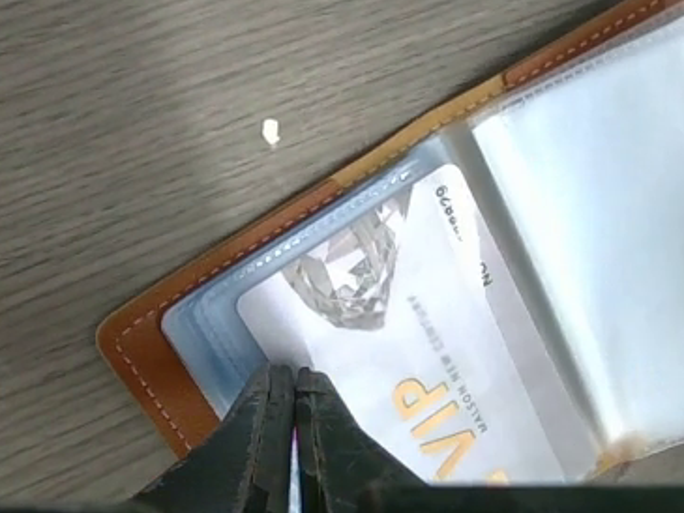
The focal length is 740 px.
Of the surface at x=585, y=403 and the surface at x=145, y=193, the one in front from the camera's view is the surface at x=145, y=193.
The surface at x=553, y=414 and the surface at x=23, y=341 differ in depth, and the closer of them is the surface at x=23, y=341.
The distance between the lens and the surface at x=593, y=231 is 0.163 m.
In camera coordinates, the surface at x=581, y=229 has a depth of 0.163 m.
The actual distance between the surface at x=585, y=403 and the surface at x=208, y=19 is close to 0.121 m.
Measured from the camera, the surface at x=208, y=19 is 0.139 m away.
